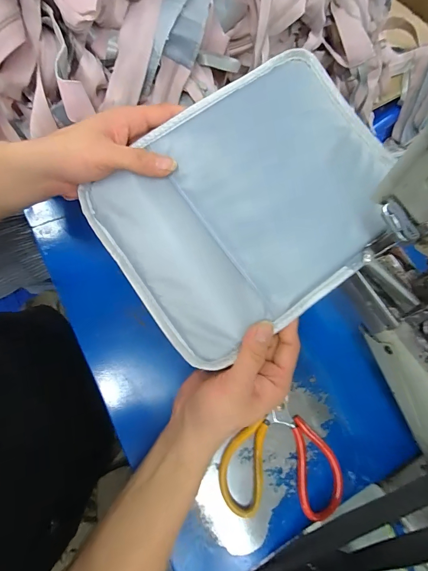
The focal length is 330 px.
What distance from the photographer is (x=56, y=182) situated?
31.2 centimetres

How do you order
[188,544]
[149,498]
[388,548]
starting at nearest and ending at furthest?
[149,498] → [388,548] → [188,544]

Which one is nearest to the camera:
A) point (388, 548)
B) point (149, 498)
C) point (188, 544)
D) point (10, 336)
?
point (149, 498)

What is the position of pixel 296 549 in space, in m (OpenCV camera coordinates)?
(0.086, 0.274, 0.342)

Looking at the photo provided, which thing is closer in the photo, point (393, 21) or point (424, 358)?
point (424, 358)

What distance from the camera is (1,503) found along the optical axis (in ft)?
1.613

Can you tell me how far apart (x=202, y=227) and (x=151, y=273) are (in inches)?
2.59

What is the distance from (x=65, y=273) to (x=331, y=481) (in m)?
0.502

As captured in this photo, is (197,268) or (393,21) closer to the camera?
(197,268)

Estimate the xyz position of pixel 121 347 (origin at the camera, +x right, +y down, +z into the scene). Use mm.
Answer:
(-174, 116, 615)

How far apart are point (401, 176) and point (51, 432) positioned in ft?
1.994

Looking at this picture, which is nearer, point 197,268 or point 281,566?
point 197,268

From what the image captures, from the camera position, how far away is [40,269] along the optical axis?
2.832ft

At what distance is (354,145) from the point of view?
1.125 feet

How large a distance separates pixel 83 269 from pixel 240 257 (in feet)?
1.207

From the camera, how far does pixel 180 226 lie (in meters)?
0.316

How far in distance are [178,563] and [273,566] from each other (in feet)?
0.331

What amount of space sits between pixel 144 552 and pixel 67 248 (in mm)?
444

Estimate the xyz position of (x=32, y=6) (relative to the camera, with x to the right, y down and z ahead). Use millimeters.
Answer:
(-191, -292, 345)

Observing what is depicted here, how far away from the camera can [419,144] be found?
198mm

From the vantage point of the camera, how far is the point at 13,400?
1.832 feet

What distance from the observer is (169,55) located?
0.390m

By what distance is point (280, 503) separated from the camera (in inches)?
14.69
